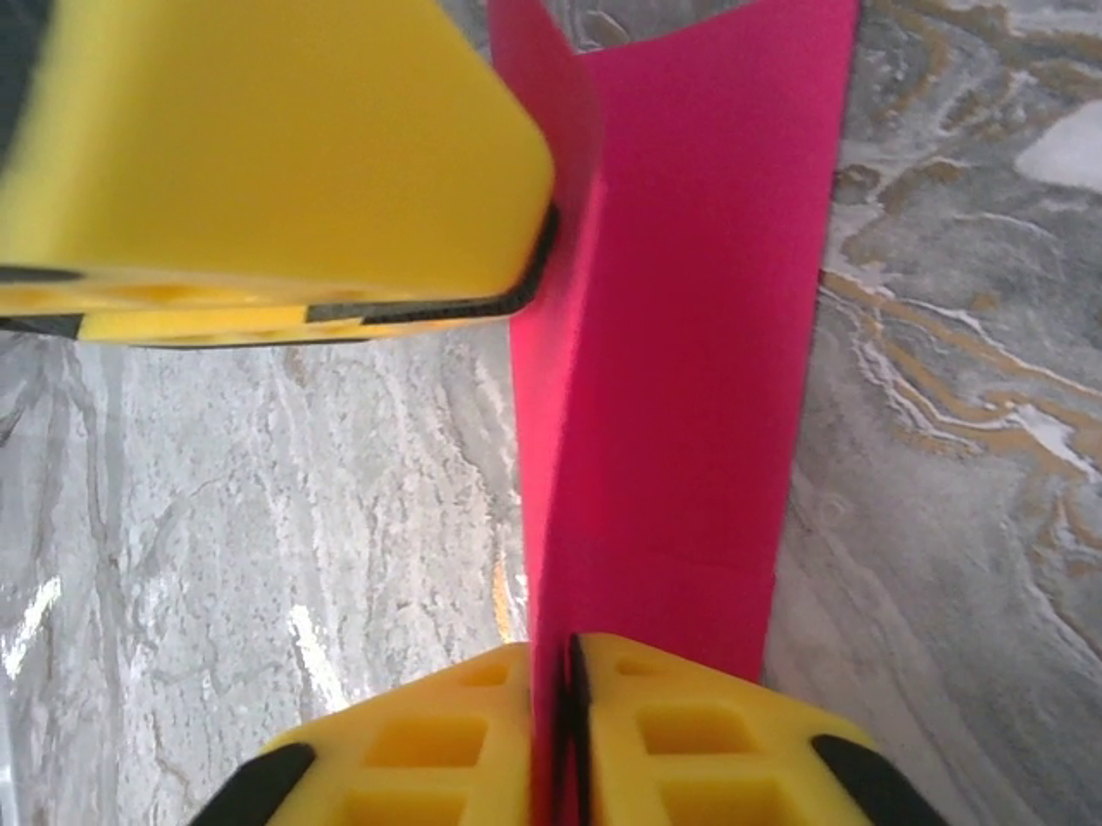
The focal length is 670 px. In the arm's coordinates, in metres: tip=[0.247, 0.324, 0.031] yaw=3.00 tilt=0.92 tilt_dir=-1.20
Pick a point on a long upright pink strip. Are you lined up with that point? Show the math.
Long upright pink strip: at (689, 343)
Going straight down, the gripper lands at: (619, 663)
Error right in the picture ~ 0.018 m
Error up in the picture ~ 0.049 m
Picture right, in the arm's axes = (cos(yaw), sin(yaw)) = (cos(3.00), sin(3.00)) = (-0.990, 0.141)
Picture up, in the arm's axes = (-sin(yaw), cos(yaw)) = (-0.141, -0.990)
Move = error right * picture right + error up * picture up = 0.018 * (-0.990, 0.141) + 0.049 * (-0.141, -0.990) = (-0.025, -0.046) m
Goal = tip + move = (0.247, 0.324) + (-0.025, -0.046) = (0.222, 0.278) m
Distance to move = sqrt((-0.025)**2 + (-0.046)**2) = 0.052 m
Lined up (within 0.02 m)? 0.052 >= 0.02, so no
